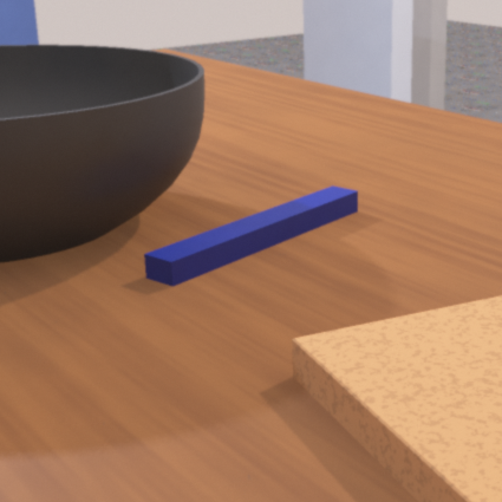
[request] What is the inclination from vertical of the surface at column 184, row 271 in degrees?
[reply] 0°
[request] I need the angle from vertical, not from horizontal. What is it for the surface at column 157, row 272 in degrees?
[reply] 0°
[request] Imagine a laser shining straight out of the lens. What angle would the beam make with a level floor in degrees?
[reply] 19°
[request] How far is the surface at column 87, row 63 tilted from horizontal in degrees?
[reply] 87°
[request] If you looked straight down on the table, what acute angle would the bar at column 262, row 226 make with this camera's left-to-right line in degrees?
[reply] 48°
